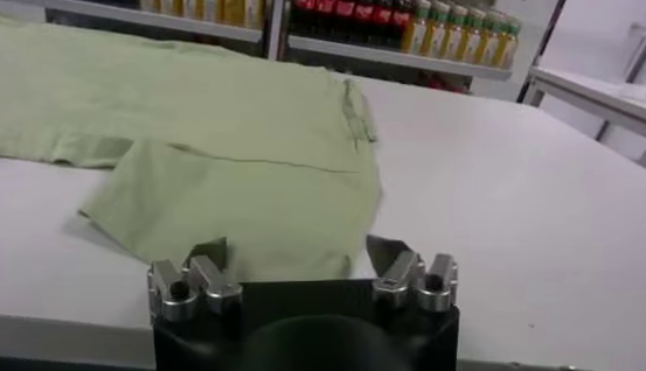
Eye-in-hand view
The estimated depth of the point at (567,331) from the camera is 22.8 centimetres.
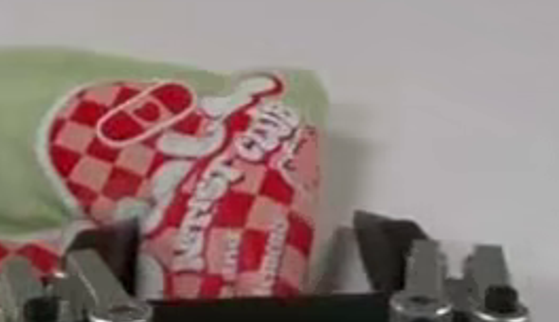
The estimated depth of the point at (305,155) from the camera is 23.0 centimetres.
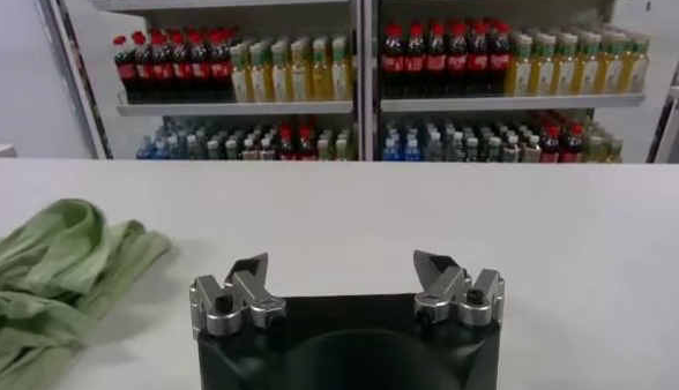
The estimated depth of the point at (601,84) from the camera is 127.5 centimetres.
